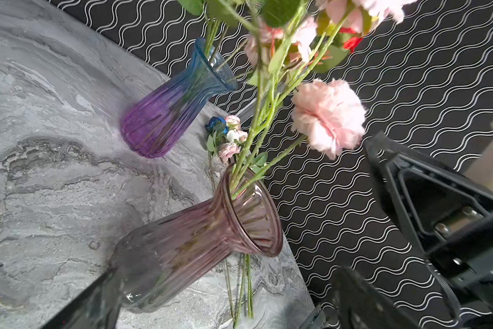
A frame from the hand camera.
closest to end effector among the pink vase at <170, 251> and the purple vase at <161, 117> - the pink vase
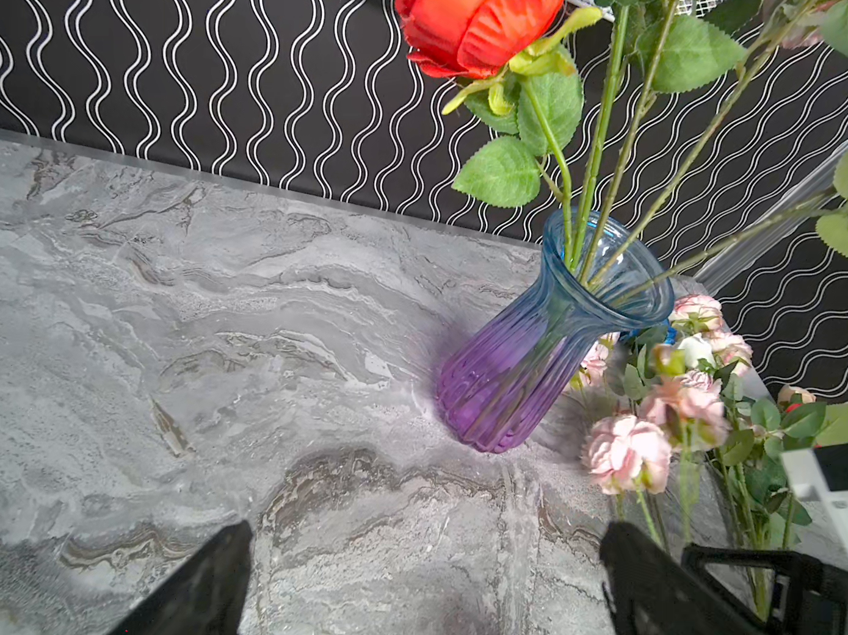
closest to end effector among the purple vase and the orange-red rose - the orange-red rose
